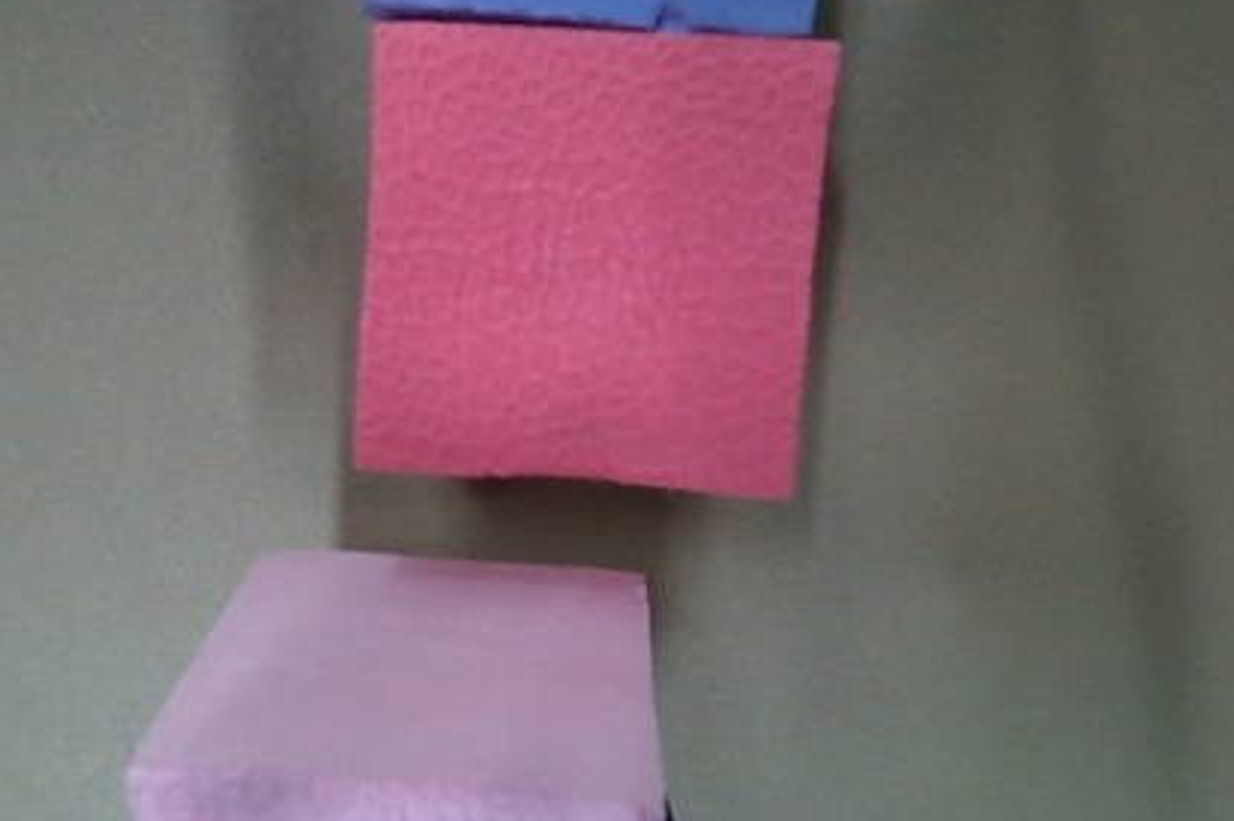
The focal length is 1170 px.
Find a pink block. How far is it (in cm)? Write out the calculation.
Pixel: (591, 199)
Endpoints: (584, 478), (607, 35)
Size in the image = sqrt((607 - 584)^2 + (478 - 35)^2) = 444 px
Physical size: about 5.9 cm
Distance from the camera = focal length * physical size / size in the image = 1170 * 5.9 / 444 = 15.5 cm
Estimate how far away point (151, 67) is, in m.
0.20
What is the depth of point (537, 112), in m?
0.15
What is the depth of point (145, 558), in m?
0.22
